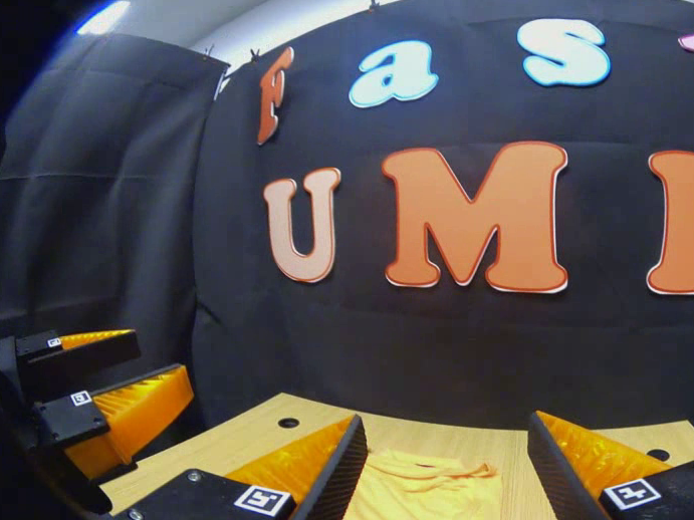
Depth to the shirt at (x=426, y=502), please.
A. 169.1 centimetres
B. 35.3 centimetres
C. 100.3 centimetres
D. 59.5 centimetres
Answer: B. 35.3 centimetres
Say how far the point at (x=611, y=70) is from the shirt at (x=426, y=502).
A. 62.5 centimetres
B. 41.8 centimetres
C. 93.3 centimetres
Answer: C. 93.3 centimetres
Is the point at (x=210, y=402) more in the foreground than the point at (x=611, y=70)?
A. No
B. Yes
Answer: A. No
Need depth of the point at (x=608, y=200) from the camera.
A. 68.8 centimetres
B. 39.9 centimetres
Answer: B. 39.9 centimetres
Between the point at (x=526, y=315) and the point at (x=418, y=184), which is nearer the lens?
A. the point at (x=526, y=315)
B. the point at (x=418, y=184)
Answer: A. the point at (x=526, y=315)
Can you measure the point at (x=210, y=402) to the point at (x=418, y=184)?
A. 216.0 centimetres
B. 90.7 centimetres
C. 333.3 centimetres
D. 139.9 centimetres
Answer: B. 90.7 centimetres
